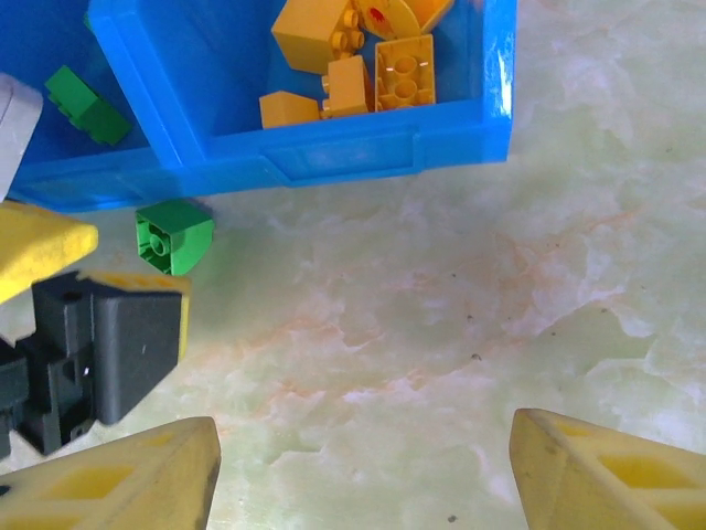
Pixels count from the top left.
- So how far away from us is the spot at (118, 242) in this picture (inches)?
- 10.9 in
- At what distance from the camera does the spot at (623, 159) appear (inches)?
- 8.5 in
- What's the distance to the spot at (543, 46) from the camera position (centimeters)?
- 24.4 cm
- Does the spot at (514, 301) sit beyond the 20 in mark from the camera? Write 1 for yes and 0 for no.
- 0
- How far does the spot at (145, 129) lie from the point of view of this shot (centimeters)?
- 19.9 cm
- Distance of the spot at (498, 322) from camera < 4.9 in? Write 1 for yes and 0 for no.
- 0
